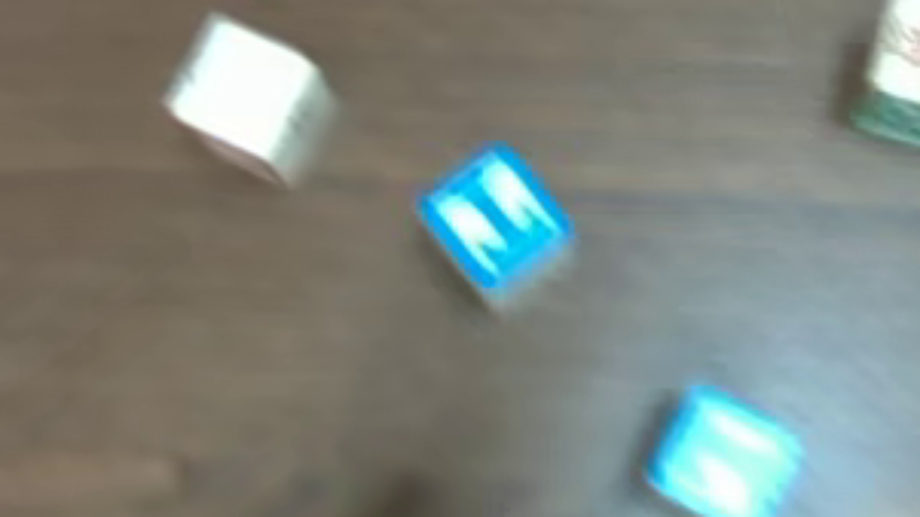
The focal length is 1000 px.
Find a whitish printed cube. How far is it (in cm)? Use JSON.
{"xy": [252, 96], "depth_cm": 27.2}
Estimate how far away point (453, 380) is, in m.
0.296
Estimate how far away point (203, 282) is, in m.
0.298
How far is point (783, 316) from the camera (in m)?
0.300
